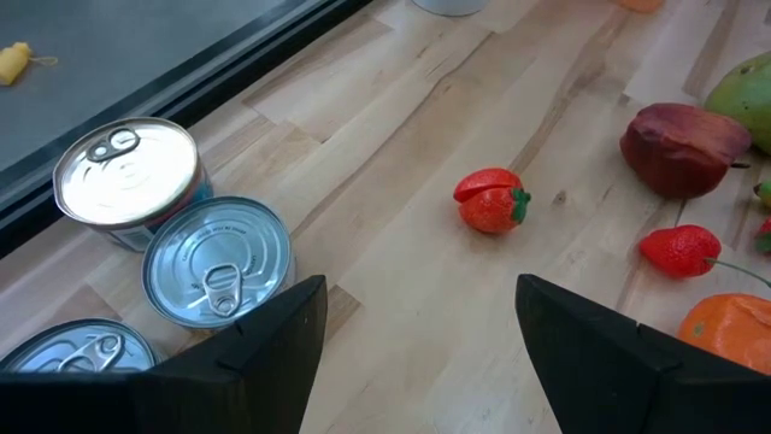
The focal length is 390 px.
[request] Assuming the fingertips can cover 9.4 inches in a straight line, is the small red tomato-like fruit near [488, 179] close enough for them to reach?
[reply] Yes.
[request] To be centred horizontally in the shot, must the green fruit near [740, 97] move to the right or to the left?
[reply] Left.
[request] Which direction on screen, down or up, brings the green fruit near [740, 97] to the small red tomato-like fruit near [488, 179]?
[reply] Down.
